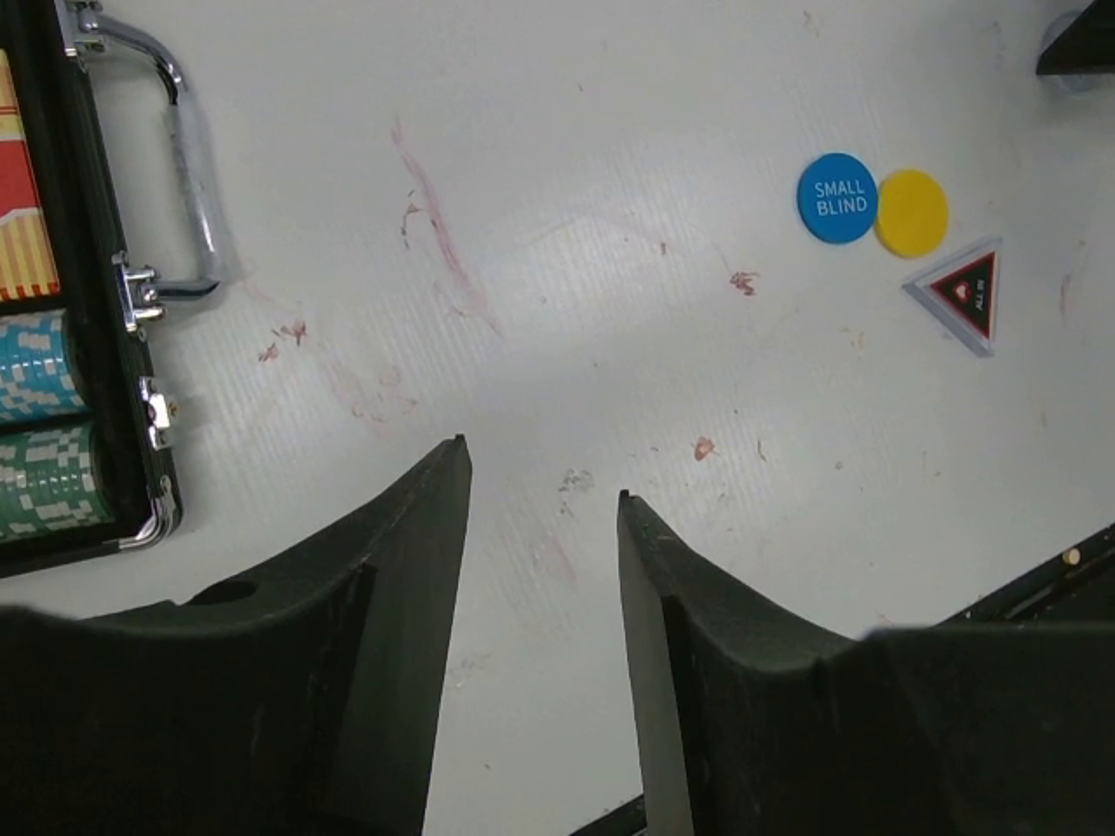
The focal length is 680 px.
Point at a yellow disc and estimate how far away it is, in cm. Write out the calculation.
Position in the image: (912, 225)
Endpoints: (912, 169), (912, 256)
Apparent span = 256 − 169 = 87 px
Actual span ≈ 5.1 cm
Distance = focal length × actual span ÷ apparent span = 680 × 5.1 ÷ 87 = 39.9 cm
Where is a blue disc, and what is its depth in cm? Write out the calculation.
Position in the image: (838, 192)
Endpoints: (837, 154), (837, 242)
Apparent span = 242 − 154 = 88 px
Actual span ≈ 5.0 cm
Distance = focal length × actual span ÷ apparent span = 680 × 5.0 ÷ 88 = 38.6 cm
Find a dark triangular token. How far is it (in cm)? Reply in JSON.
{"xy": [959, 291], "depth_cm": 39.6}
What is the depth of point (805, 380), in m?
0.379
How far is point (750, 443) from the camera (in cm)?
37.0
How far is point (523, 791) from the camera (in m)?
0.340
